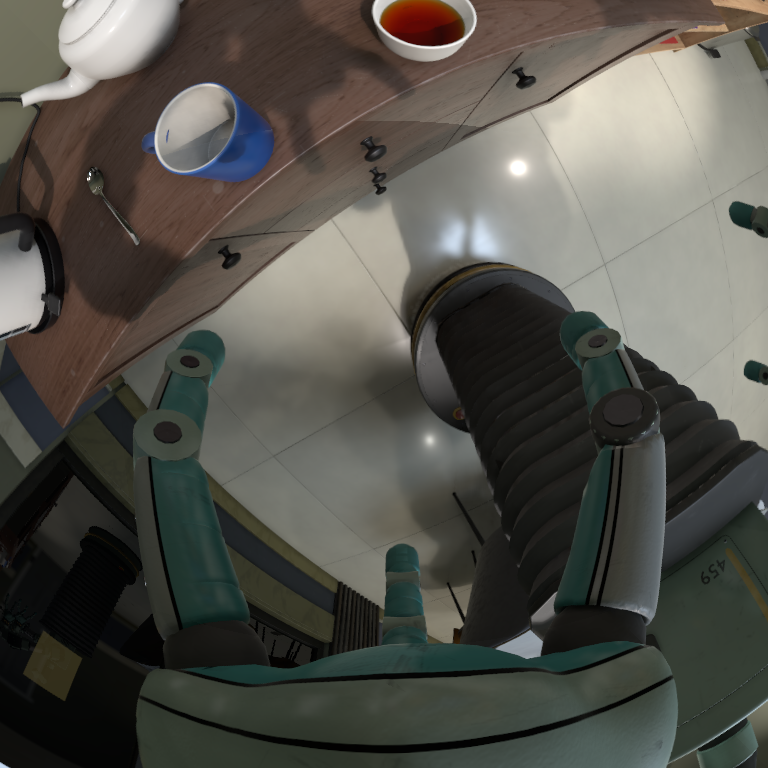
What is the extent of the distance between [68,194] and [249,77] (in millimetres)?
292

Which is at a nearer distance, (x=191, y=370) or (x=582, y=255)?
(x=191, y=370)

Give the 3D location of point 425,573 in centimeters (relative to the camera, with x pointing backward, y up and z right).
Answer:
(-185.3, -118.2, 25.9)

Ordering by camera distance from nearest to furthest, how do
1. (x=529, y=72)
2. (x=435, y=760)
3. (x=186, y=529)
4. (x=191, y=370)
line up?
(x=435, y=760) < (x=186, y=529) < (x=191, y=370) < (x=529, y=72)

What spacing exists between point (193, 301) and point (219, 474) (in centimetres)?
113.2

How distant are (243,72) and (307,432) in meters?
1.280

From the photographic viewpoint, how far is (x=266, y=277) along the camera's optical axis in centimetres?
108.6

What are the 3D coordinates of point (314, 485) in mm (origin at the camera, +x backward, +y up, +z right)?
(-1508, -478, -327)

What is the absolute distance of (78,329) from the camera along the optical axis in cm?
33.8

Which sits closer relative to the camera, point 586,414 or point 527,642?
point 586,414

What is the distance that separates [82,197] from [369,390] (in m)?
1.108

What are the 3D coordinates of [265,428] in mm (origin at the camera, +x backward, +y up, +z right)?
(-1367, -190, -507)

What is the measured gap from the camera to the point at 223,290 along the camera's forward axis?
83.4 cm

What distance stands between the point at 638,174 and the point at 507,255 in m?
0.704

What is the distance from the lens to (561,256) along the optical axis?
1.034 m

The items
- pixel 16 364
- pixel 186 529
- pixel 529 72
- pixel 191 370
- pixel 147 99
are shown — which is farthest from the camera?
pixel 16 364

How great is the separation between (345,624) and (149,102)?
2315 mm

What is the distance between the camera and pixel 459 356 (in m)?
0.693

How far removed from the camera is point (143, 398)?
4.298 feet

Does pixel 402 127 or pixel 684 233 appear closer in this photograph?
pixel 402 127

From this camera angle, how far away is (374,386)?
1273 millimetres

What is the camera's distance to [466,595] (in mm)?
2012

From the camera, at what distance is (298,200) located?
1.555 ft
